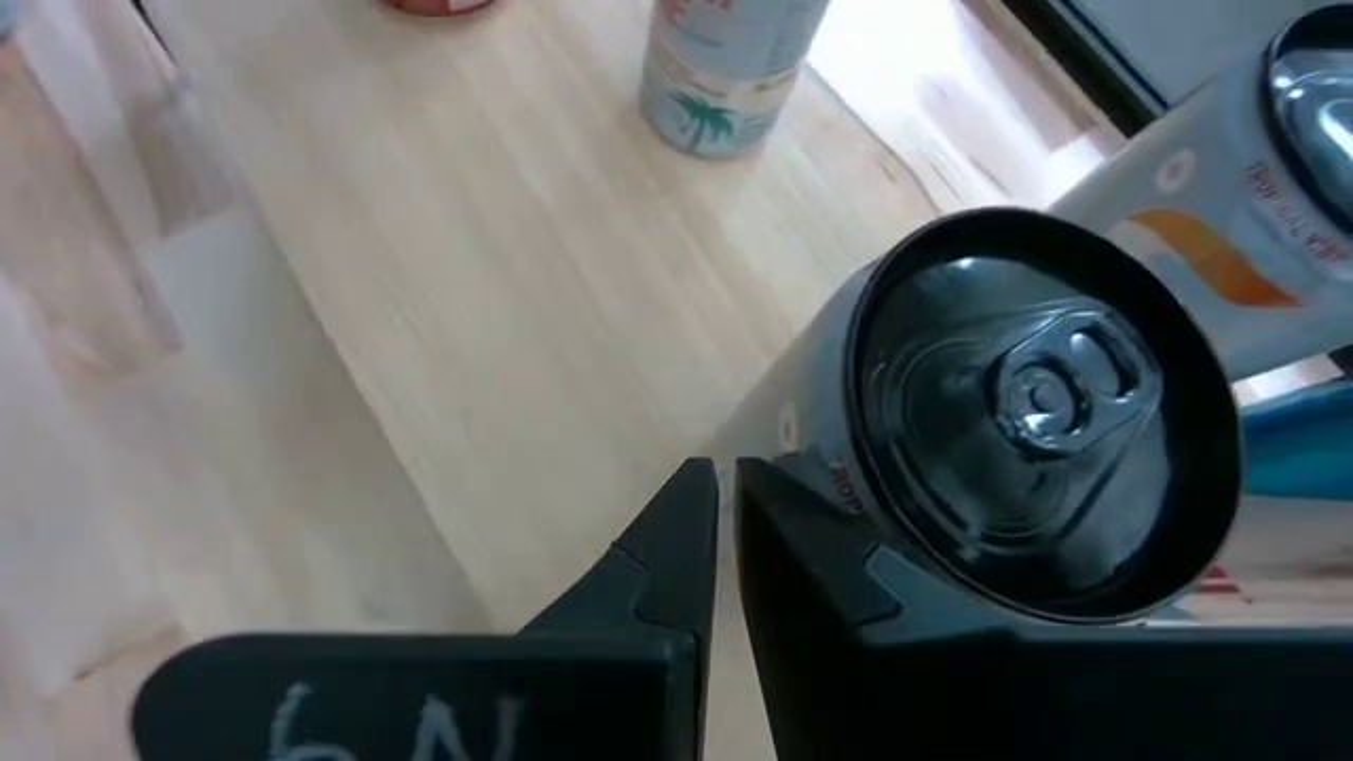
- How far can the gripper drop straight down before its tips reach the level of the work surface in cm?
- I'd estimate 12.4 cm.
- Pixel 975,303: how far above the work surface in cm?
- It's 14.8 cm up.
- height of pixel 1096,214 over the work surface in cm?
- Its height is 12.0 cm.
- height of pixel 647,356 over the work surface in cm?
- It's 0.0 cm up.
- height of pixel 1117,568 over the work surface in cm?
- It's 14.7 cm up.
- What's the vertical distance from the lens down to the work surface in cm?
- It's 23.1 cm up.
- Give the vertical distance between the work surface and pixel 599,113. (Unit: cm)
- It's 0.0 cm up.
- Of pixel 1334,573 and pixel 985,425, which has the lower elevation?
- Pixel 1334,573 is lower.
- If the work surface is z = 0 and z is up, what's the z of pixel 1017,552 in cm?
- Its height is 14.7 cm.
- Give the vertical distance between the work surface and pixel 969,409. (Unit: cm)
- It's 14.9 cm up.
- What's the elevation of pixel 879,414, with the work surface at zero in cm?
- Its height is 14.7 cm.
